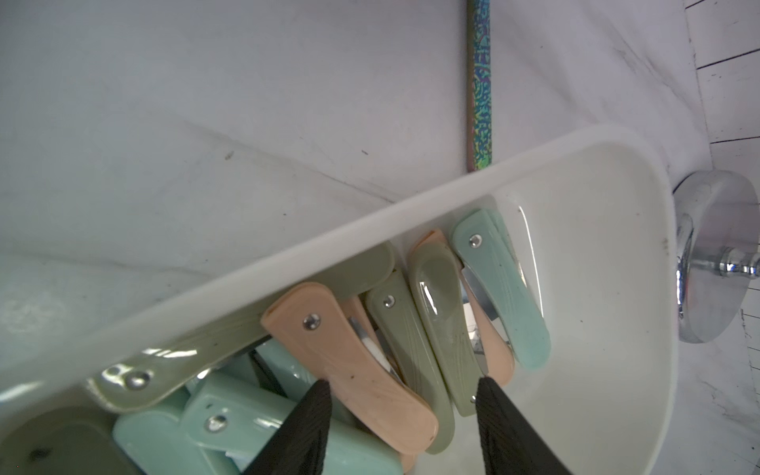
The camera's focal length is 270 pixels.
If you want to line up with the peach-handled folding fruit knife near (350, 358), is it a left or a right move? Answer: Left.
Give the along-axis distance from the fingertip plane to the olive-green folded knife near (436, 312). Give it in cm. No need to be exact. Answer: Roughly 3 cm.
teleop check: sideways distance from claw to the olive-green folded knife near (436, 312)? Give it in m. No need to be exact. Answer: Right: 0.02 m.
